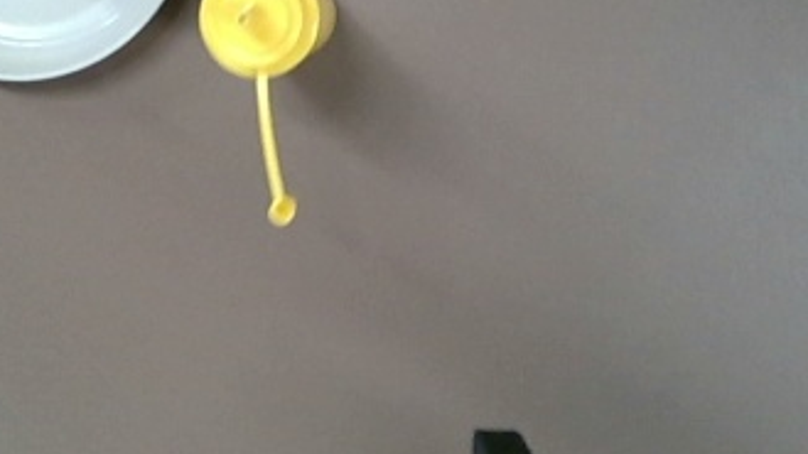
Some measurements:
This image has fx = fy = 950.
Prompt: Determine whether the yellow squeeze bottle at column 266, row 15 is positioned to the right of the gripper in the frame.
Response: yes

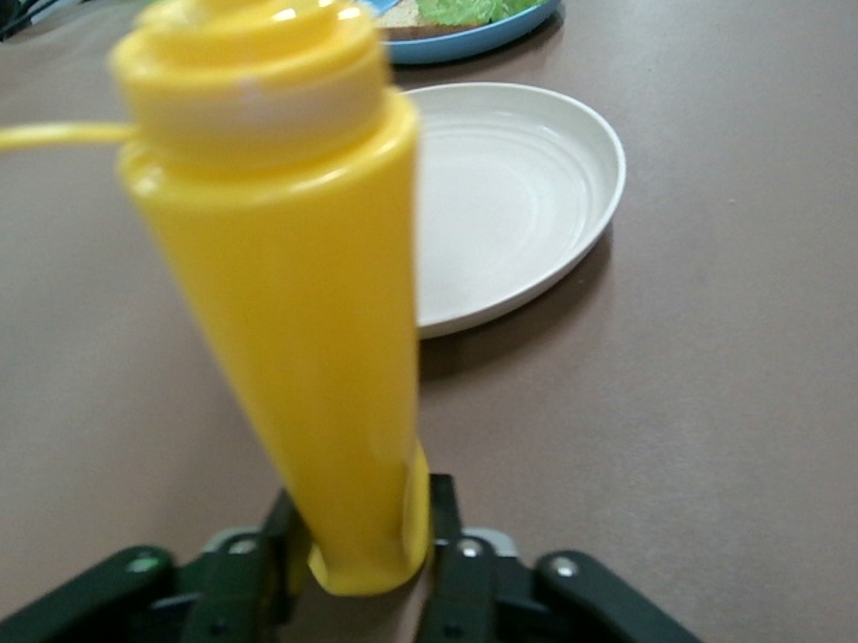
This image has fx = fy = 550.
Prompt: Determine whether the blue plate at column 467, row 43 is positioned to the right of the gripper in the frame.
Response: yes

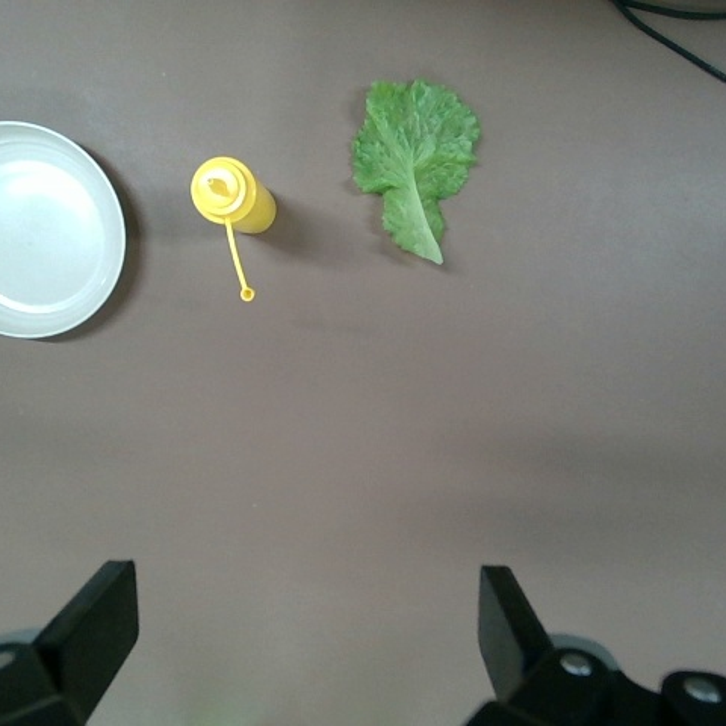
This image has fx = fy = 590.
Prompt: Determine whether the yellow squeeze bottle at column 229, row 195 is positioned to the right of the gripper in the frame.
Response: no

